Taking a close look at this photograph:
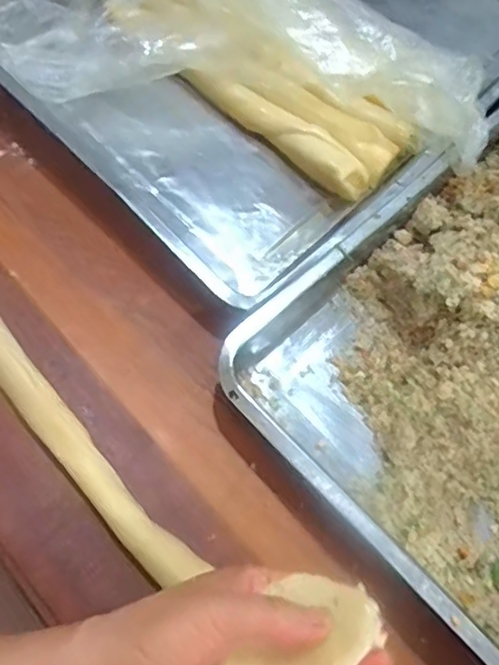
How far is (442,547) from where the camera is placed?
1.392 feet

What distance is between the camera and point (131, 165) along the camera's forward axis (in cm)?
56.2

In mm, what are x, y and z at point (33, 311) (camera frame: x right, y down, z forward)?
(-176, -18, 495)

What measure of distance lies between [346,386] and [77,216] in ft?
0.925

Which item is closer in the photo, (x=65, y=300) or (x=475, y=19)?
(x=65, y=300)

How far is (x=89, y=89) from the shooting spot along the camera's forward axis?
55.2cm

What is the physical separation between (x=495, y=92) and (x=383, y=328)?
11.30 inches

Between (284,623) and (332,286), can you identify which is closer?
(284,623)

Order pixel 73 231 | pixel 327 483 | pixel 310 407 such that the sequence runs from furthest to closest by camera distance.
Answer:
pixel 73 231
pixel 310 407
pixel 327 483

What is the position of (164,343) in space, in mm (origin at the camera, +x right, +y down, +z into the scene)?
(-69, 8, 493)

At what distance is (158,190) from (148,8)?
7.58 inches

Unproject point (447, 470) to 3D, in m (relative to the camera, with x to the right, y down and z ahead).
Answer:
(0.150, 0.104, 0.458)

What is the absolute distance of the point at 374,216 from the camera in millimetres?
510

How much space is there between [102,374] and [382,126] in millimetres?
352

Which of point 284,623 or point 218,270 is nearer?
point 284,623

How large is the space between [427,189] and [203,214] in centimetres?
20.5

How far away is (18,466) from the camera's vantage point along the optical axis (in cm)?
43.5

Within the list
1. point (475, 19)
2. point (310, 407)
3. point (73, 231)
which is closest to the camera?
point (310, 407)

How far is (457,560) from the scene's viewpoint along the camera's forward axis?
1.392ft

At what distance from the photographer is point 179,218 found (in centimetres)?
55.1

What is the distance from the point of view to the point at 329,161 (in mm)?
539

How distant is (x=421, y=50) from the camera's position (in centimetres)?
53.8

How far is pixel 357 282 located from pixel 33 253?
28.3 centimetres
